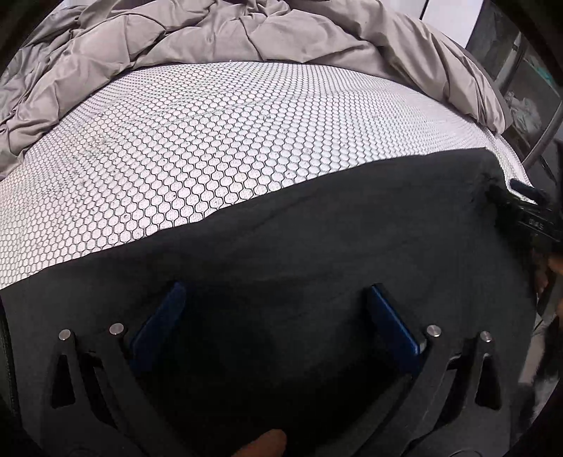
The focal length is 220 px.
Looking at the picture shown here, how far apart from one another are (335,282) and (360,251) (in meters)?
0.029

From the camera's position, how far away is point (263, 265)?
0.127 metres

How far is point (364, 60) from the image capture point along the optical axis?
0.368 metres

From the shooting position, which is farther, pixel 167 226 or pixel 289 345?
pixel 167 226

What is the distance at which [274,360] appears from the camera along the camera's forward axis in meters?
0.100

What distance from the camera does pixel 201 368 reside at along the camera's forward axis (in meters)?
0.094

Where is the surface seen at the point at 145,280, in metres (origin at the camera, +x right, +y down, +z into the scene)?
(-0.081, 0.035, 0.117)

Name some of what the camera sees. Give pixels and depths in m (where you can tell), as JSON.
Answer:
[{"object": "grey comforter", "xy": [175, 32]}, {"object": "black pants", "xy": [298, 246], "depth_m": 0.135}, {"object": "honeycomb-patterned mattress", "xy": [211, 140]}]

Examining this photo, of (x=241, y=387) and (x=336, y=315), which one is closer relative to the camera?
(x=241, y=387)

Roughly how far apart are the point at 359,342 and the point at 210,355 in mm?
82

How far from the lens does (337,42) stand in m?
0.345

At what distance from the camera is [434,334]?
2.43 inches

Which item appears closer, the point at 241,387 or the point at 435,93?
the point at 241,387

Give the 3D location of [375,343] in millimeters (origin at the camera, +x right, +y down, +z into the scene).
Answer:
(57, 67, 101)

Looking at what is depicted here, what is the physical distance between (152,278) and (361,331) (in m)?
0.129

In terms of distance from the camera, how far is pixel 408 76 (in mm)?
364

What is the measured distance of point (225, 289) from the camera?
119 millimetres

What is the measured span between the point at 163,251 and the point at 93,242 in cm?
6.9
